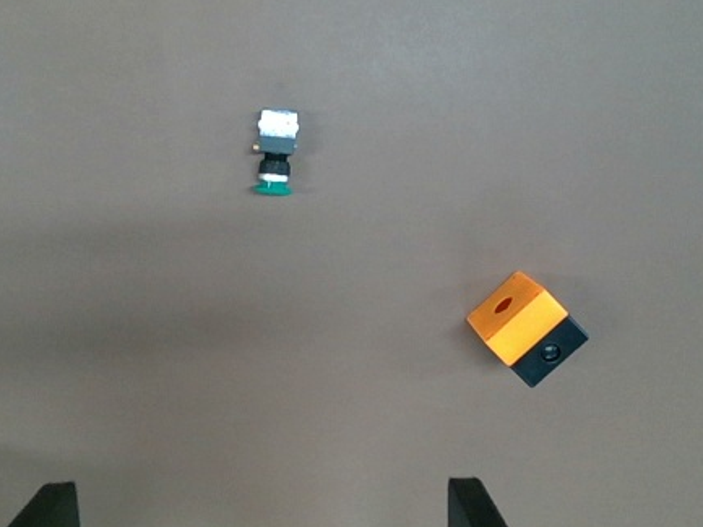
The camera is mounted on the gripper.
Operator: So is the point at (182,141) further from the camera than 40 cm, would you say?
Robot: yes
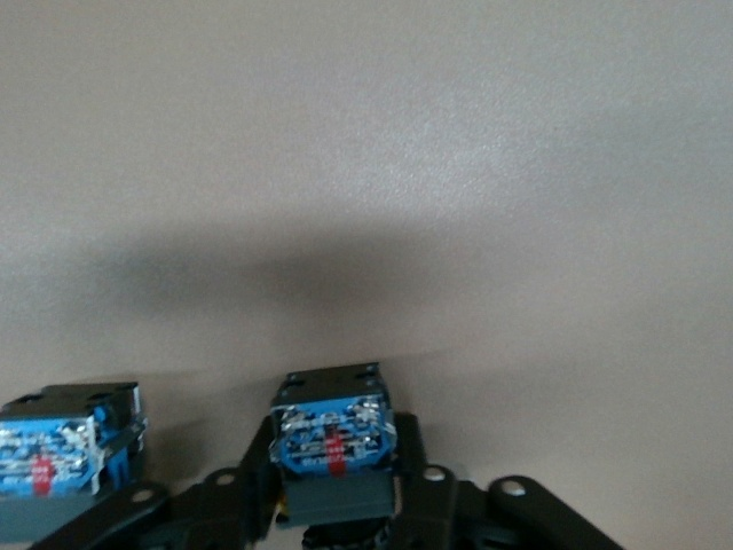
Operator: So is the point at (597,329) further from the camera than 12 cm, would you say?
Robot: yes
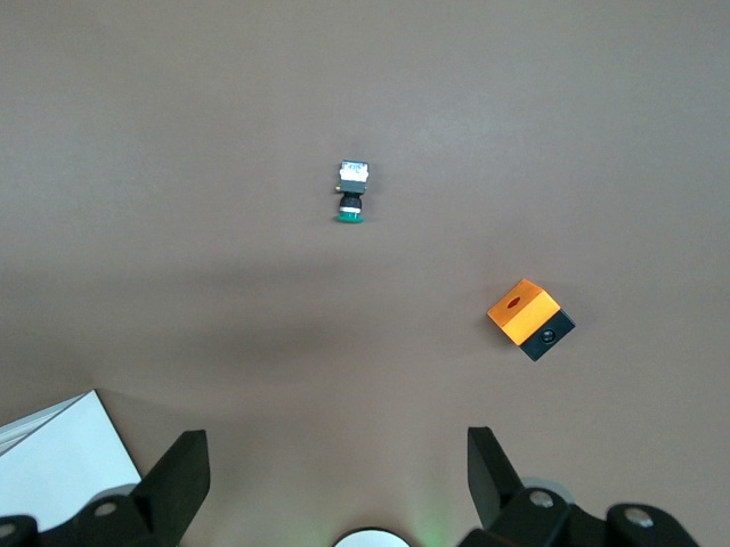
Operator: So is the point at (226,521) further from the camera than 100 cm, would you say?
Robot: no
